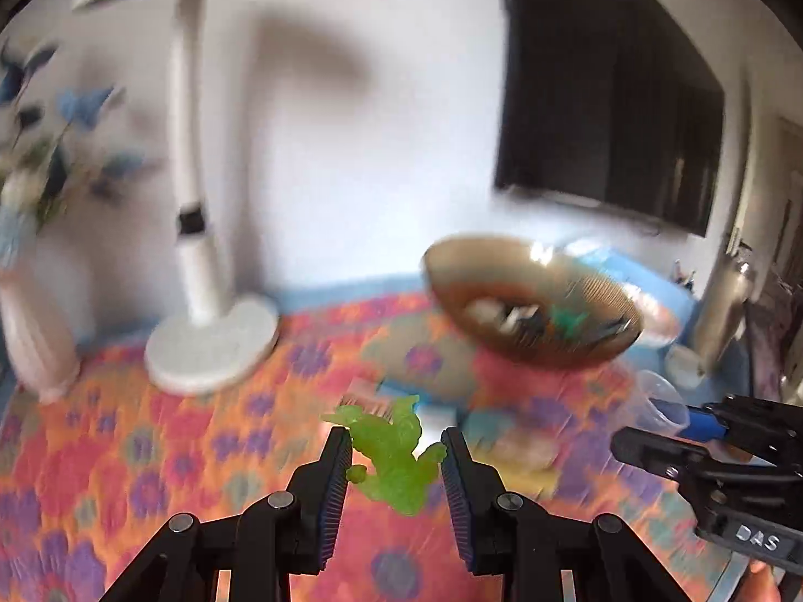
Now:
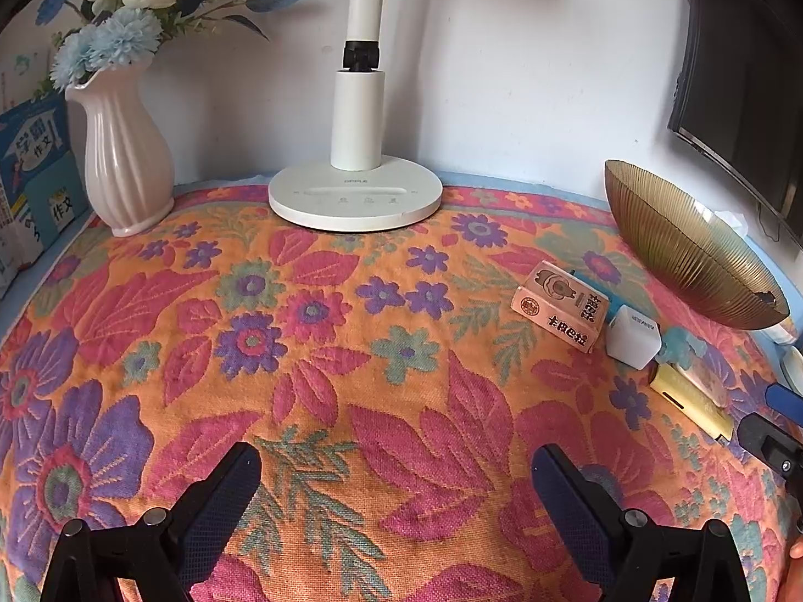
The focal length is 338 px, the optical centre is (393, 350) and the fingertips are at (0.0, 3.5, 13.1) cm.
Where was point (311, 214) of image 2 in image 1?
[177, 373]
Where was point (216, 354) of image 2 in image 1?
[130, 503]
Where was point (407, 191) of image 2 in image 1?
[246, 336]
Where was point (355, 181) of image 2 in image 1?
[208, 334]
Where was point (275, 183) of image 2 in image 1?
[151, 346]
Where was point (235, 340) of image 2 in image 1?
[140, 491]
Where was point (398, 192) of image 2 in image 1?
[240, 340]
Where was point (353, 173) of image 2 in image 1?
[205, 327]
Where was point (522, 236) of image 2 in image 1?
[347, 352]
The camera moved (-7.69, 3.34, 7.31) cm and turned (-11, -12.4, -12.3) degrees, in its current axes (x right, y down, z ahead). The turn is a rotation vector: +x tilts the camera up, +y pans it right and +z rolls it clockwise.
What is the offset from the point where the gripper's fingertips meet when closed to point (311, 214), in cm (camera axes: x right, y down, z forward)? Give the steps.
Match in image 1: (177, 373)
Lens distortion: too large to triangulate
Depth ≈ 23.0 cm
Right of the camera ≈ -6.1 cm
Down from the camera ≈ -10.0 cm
Offset = (right, down, depth) - fingertips = (-6.1, -10.0, 23.0) - (0.0, 3.5, 13.1) = (-6.1, -13.5, 9.9) cm
If I closed now, would that point be between the fingertips? no
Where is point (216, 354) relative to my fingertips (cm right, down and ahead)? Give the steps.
Match in image 1: (130, 503)
Lens distortion: too large to triangulate
Depth ≈ 15.6 cm
Right of the camera ≈ -9.1 cm
Down from the camera ≈ 0.2 cm
Offset = (right, down, depth) - fingertips = (-9.1, 0.2, 15.6) - (0.0, 3.5, 13.1) = (-9.1, -3.3, 2.5) cm
If I closed now, would that point be between the fingertips? no
